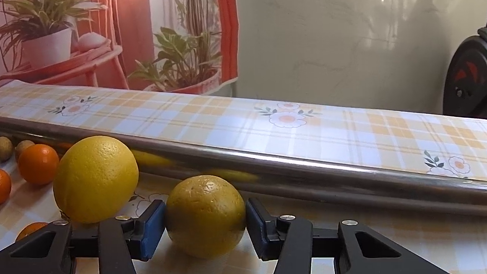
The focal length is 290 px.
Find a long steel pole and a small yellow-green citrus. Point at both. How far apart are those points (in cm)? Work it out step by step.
Long steel pole: pixel (295, 169), depth ≈ 17.7 cm
Small yellow-green citrus: pixel (205, 215), depth ≈ 12.0 cm
Gap in the image plane ≈ 5.9 cm
Depth gap = 17.7 − 12.0 = 5.7 cm
Straight-line distance = √(gap in the image plane² + depth gap²) = √(5.9² + 5.7²) = 8.2 cm
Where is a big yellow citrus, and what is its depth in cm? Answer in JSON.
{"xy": [95, 179], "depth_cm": 16.2}
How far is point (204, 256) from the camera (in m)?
0.127
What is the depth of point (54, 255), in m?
0.066
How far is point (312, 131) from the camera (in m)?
0.263
